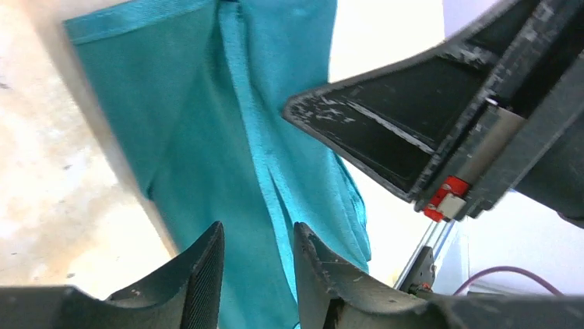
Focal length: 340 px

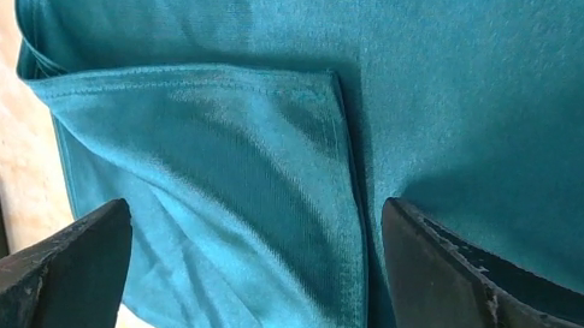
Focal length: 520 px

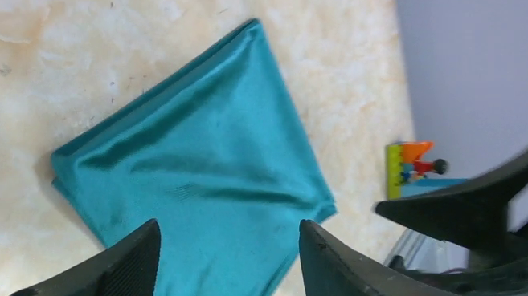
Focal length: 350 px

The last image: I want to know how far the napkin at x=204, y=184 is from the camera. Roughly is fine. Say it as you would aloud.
thirty-one centimetres
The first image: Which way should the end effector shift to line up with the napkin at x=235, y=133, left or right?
left
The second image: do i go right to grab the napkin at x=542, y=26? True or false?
true
